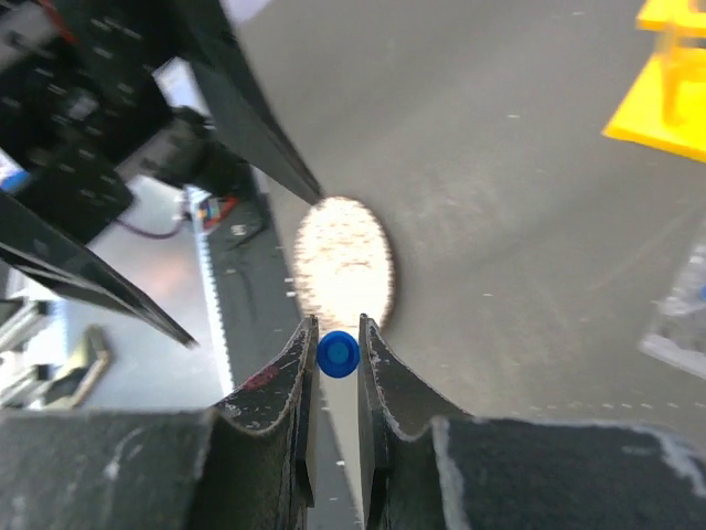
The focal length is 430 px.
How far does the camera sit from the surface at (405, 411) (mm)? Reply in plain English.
Measured from the camera, the surface at (405, 411) is 74 mm away.
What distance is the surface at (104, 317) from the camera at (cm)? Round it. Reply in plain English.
Relative to the camera, the surface at (104, 317) sits at a depth of 67 cm.
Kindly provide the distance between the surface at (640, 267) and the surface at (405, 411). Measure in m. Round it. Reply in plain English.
A string stretched from the surface at (640, 267) to the surface at (405, 411) would measure 0.32 m.
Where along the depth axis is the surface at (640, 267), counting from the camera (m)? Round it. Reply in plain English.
The z-distance from the camera to the surface at (640, 267) is 0.32 m.
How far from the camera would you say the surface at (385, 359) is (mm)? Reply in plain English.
The distance from the camera to the surface at (385, 359) is 103 mm.
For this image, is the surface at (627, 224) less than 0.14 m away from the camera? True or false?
False.
